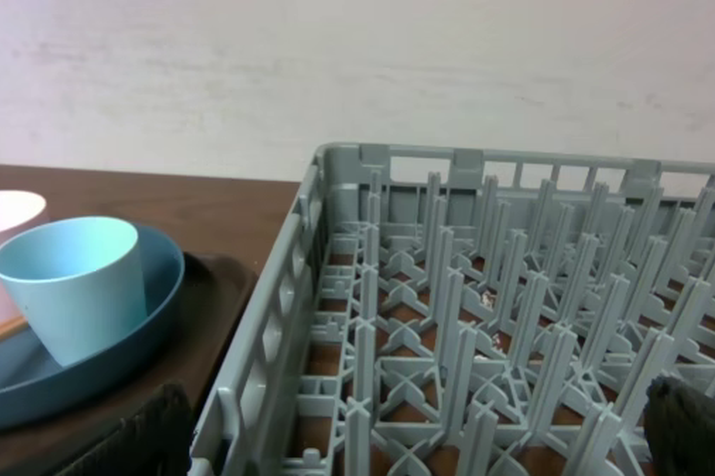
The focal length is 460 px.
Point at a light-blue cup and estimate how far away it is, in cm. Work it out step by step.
Position in the image: (75, 249)
Endpoints: (51, 223), (111, 343)
Size in the image = sqrt((111 - 51)**2 + (343 - 223)**2) = 134 px
Physical size ~ 9.1 cm
Depth = focal length * physical size / size in the image = 460 * 9.1 / 134 = 31.2 cm
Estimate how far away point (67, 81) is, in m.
0.548
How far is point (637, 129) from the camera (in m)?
0.571
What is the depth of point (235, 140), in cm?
58.4
